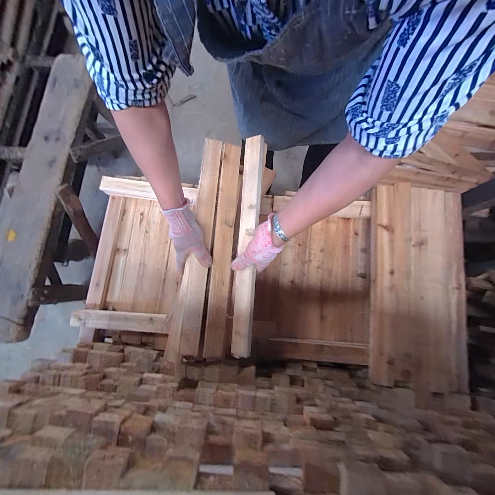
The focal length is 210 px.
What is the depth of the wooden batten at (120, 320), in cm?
55.7
